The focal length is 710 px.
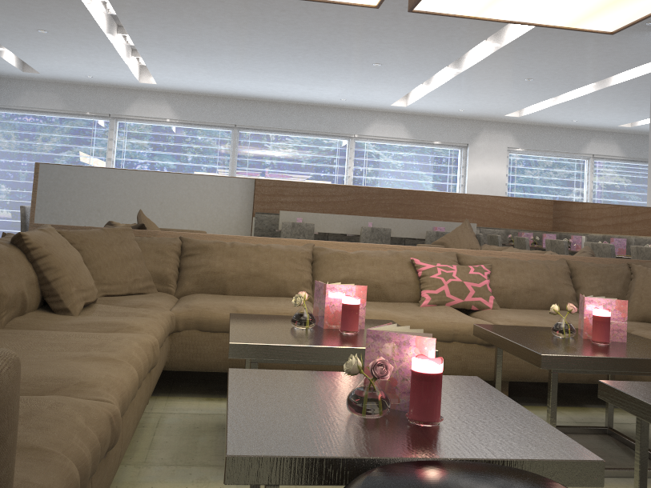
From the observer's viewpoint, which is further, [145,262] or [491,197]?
[491,197]

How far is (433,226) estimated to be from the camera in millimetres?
4057

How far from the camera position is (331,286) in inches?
102

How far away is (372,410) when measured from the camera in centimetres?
144

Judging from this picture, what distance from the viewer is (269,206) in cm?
393

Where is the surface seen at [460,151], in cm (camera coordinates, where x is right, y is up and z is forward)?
(209, 143, 1086)

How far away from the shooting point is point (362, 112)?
34.4ft

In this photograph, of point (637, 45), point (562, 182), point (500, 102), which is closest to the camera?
point (637, 45)

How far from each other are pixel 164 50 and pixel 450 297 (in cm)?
504

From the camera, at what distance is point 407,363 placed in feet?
4.98

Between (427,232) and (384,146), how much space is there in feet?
22.4

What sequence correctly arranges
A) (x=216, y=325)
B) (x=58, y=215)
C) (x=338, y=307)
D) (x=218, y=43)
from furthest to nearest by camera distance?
1. (x=218, y=43)
2. (x=58, y=215)
3. (x=216, y=325)
4. (x=338, y=307)

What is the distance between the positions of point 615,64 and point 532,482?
6.52m

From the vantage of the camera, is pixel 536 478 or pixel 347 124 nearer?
pixel 536 478

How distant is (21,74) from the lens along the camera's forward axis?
9506 millimetres

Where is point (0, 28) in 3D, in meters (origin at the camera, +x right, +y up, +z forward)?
(-3.24, 2.15, 6.96)

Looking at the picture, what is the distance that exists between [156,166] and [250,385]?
29.7 feet

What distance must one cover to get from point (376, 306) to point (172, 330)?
3.39 ft

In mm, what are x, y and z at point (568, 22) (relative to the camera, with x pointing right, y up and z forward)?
(1259, 1145, 3536)

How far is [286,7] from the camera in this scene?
18.3 feet

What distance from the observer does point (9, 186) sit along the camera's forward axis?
10.1 m

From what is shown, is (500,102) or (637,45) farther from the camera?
(500,102)

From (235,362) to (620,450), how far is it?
157 centimetres
